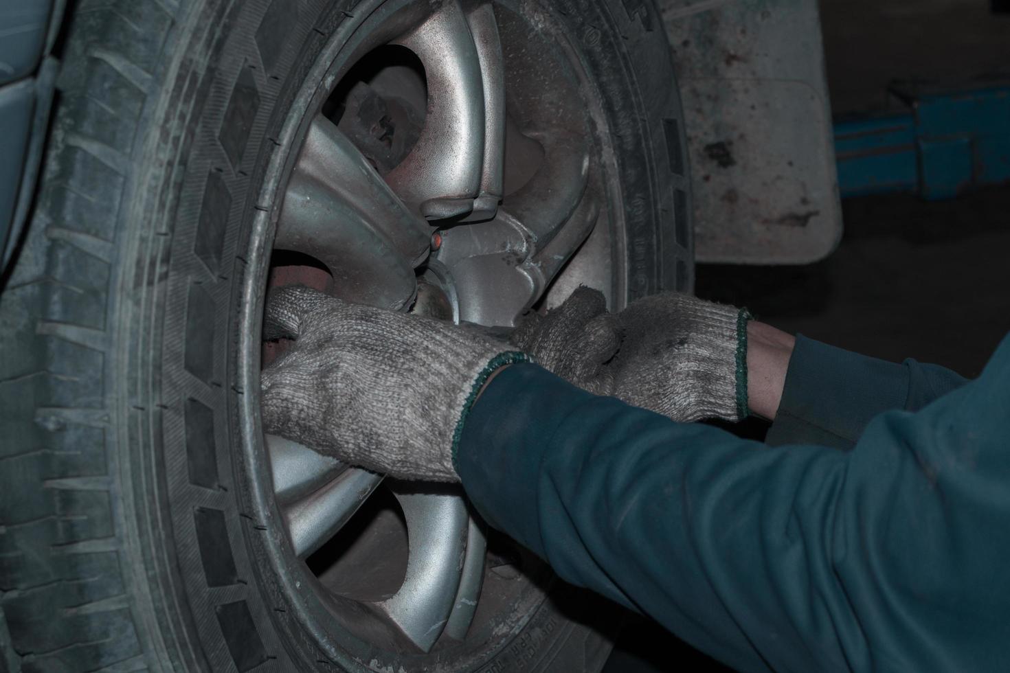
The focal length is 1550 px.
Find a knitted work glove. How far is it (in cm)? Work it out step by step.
Location: (374, 384)
Edges: (264, 337), (468, 408)
Apparent span = sqrt((468 - 264)^2 + (408 - 337)^2) = 216 px
Real span ≈ 16.2 cm
Distance from the camera = focal length * real span / apparent span = 1550 * 16.2 / 216 = 116.2 cm
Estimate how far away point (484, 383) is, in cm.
114.2
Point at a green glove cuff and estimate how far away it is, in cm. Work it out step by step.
Location: (477, 391)
Edges: (453, 468), (508, 351)
Apparent span = sqrt((508 - 453)^2 + (468 - 351)^2) = 129 px
Real span ≈ 9.5 cm
Distance from the camera = focal length * real span / apparent span = 1550 * 9.5 / 129 = 114.1 cm
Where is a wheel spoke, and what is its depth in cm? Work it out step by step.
Location: (350, 222)
Edges: (304, 145), (403, 305)
Apparent span = sqrt((403 - 304)^2 + (305 - 145)^2) = 188 px
Real span ≈ 14.6 cm
Distance from the camera = focal length * real span / apparent span = 1550 * 14.6 / 188 = 120.4 cm
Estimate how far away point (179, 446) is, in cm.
102.0
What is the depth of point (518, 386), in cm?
112.8
